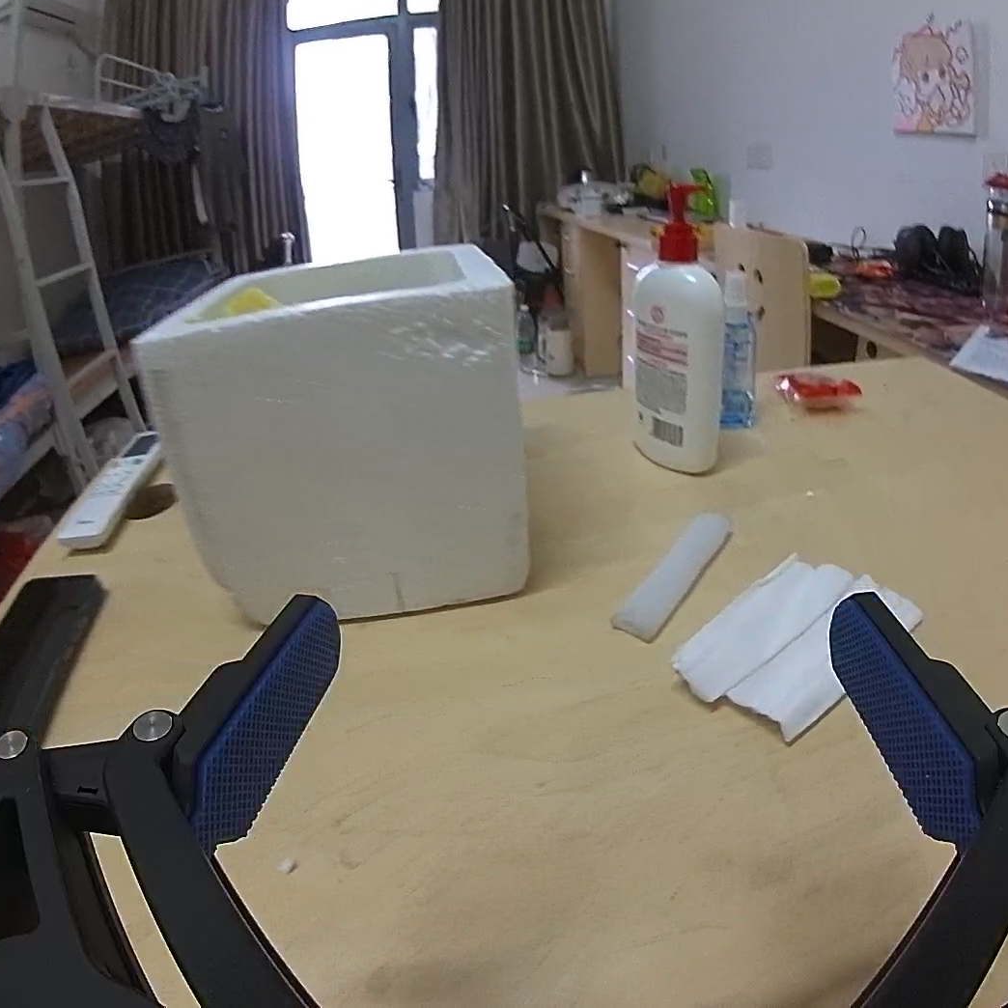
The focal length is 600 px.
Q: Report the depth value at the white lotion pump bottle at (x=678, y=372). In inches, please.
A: 14.9
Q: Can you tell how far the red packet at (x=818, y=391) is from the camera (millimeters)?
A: 490
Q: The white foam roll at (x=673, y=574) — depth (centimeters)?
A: 29.8
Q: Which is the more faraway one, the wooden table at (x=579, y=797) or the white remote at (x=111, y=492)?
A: white remote
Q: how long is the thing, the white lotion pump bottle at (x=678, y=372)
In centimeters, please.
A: 19.0
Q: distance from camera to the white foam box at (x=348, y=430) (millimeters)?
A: 235
